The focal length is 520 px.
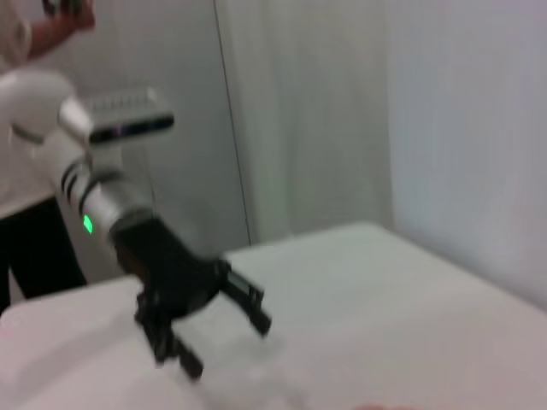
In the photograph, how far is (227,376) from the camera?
54.5 cm

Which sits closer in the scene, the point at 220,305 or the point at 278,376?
the point at 278,376

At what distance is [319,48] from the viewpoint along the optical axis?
3.447 feet

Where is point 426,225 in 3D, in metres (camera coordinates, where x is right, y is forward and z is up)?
(0.237, 0.839, -0.032)

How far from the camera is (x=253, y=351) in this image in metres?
0.583

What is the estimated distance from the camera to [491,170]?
68.3 centimetres

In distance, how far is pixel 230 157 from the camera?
1779 mm

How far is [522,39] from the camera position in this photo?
593 mm

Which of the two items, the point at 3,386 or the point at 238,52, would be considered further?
the point at 238,52

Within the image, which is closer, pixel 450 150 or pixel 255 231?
pixel 450 150

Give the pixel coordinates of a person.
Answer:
(26, 196)

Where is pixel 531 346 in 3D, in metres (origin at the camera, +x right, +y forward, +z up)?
(0.265, 0.551, -0.148)

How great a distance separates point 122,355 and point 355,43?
25.27 inches

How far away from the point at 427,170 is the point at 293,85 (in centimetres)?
50.0

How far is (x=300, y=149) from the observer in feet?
4.103

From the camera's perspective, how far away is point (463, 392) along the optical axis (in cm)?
49.0

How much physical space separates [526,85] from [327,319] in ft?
1.180

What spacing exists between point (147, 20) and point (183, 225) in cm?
68.9
